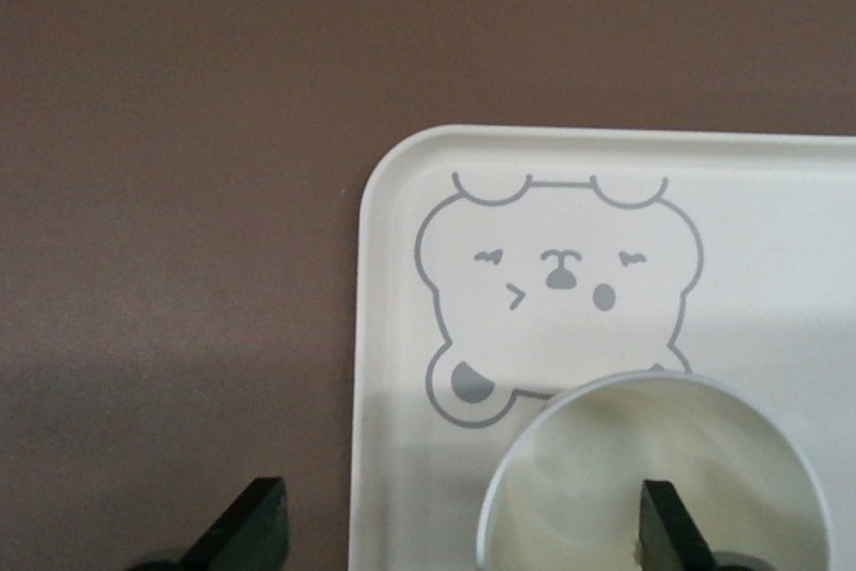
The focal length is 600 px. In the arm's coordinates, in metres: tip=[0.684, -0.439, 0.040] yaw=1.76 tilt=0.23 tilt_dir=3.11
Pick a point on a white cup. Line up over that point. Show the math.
White cup: at (577, 512)
Spot straight below the gripper: (465, 484)
Gap right in the image ≈ 0.039 m
Gap up in the image ≈ -0.010 m
Image right, in the arm's axes = (cos(yaw), sin(yaw)) = (cos(1.76), sin(1.76)) = (-0.188, 0.982)
Image up, in the arm's axes = (-sin(yaw), cos(yaw)) = (-0.982, -0.188)
Move = gap right × image right + gap up × image up = 0.039 × (-0.188, 0.982) + (-0.010) × (-0.982, -0.188) = (0.002, 0.040) m
Goal = tip + move = (0.684, -0.439) + (0.002, 0.040) = (0.686, -0.399) m
Distance to move = √(0.002² + 0.040²) = 0.040 m
Lined up before moving (within 0.02 m)? 0.040 ≥ 0.02, so no
